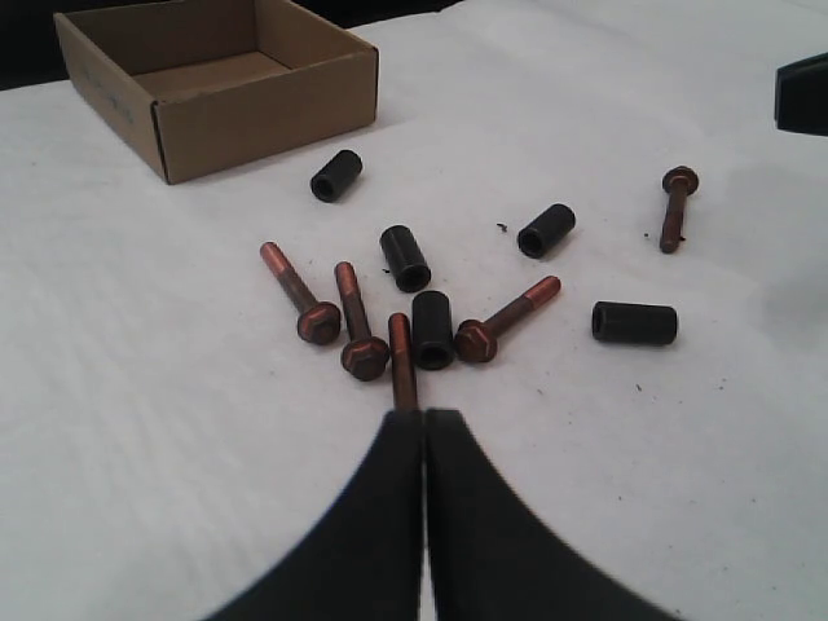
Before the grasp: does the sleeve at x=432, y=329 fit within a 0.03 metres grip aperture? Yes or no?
yes
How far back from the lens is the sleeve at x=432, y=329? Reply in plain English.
In this image, the depth of the sleeve at x=432, y=329 is roughly 266 millimetres.
